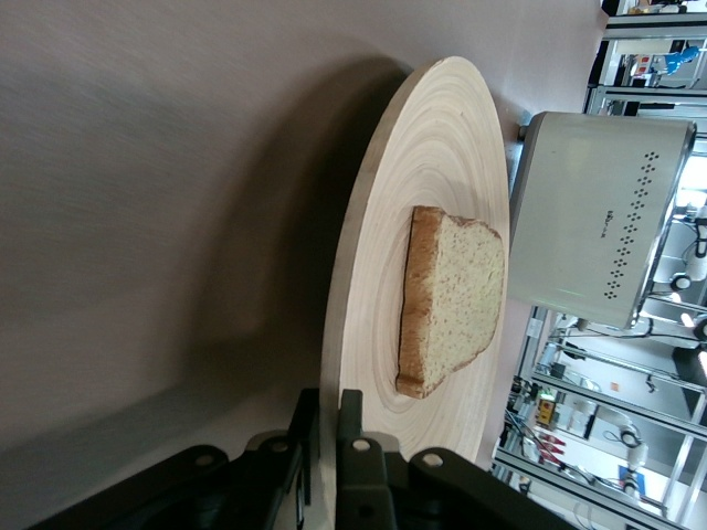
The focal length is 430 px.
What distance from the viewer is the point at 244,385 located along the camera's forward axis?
18.1 cm

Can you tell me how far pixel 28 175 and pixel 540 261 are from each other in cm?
51.8

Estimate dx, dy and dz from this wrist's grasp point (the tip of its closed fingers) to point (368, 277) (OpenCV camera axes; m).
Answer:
(0.015, -0.059, 0.026)

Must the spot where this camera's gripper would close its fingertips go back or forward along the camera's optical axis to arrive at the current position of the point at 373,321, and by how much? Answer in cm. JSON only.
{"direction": "forward", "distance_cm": 4.7}

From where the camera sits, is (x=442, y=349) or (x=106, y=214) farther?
(x=442, y=349)

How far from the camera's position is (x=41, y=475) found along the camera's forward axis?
0.379ft

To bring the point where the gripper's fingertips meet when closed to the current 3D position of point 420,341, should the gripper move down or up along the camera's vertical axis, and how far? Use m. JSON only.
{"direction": "up", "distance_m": 0.023}

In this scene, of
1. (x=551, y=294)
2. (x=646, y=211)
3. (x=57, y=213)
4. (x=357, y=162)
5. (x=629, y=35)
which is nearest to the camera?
(x=57, y=213)

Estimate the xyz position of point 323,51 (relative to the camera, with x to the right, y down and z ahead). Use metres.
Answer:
(-0.014, -0.089, 0.174)

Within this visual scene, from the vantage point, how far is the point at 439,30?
0.262m

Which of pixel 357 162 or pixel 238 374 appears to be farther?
pixel 357 162

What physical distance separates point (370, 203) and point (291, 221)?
0.043 metres

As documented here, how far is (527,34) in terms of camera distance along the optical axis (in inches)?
17.43

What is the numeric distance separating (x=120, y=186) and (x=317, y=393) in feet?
0.312

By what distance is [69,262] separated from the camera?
10.9cm

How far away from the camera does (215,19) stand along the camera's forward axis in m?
0.129

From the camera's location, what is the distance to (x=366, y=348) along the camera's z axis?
20.4 cm

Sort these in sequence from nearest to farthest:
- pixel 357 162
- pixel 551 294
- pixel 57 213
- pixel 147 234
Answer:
pixel 57 213 < pixel 147 234 < pixel 357 162 < pixel 551 294

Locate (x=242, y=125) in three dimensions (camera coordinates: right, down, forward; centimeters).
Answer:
(-4.0, -5.0, 14.7)

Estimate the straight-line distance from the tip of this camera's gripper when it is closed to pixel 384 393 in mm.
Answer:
70

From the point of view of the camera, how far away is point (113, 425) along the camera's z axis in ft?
0.430

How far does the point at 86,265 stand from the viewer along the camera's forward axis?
113mm

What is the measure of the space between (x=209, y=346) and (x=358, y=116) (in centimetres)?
12.7

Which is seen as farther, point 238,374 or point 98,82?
point 238,374

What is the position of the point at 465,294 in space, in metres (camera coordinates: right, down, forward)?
(0.070, 0.016, 0.275)

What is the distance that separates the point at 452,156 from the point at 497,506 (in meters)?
0.206

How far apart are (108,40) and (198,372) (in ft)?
0.352
